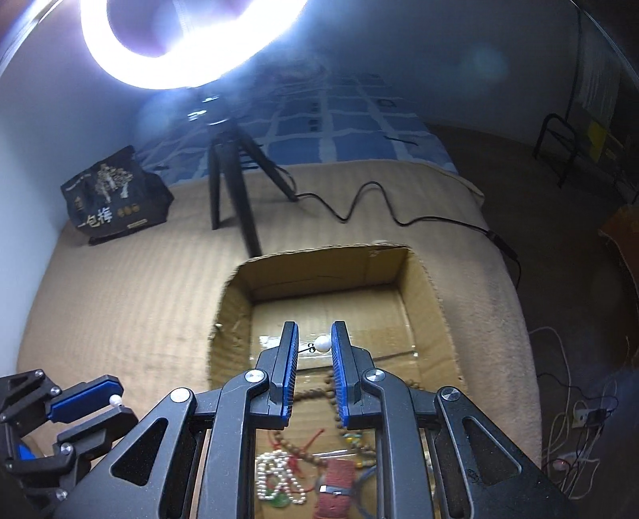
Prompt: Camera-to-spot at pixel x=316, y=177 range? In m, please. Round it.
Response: 0.37 metres or so.

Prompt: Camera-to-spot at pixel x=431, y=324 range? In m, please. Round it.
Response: 0.18 metres or so.

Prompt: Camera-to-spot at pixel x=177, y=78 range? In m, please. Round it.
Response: 0.14 metres or so.

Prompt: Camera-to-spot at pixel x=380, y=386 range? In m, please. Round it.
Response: 0.07 metres or so.

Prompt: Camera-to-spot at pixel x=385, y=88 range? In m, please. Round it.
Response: 0.76 metres or so.

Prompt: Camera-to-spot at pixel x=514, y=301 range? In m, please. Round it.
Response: 0.22 metres or so.

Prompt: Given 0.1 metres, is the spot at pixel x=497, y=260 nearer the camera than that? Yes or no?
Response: no

